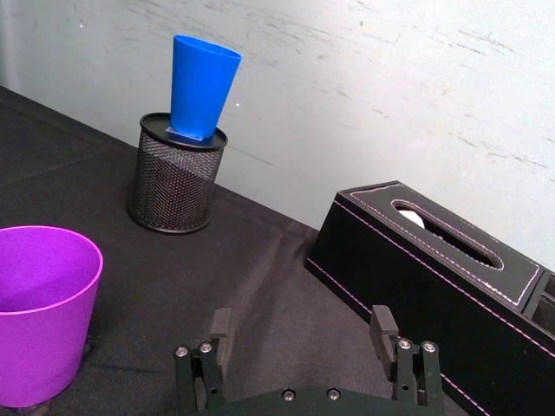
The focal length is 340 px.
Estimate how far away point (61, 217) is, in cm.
31.6
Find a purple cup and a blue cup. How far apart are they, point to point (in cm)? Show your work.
Purple cup: at (50, 266), depth ≈ 19.1 cm
Blue cup: at (205, 67), depth ≈ 29.4 cm
Difference across the image ≈ 16.8 cm
Depth difference = 29.4 - 19.1 = 10.3 cm
Distance = √(difference across the image² + depth difference²) = √(16.8² + 10.3²) = 19.7 cm
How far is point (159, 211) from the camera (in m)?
0.334
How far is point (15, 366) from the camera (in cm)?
15.1
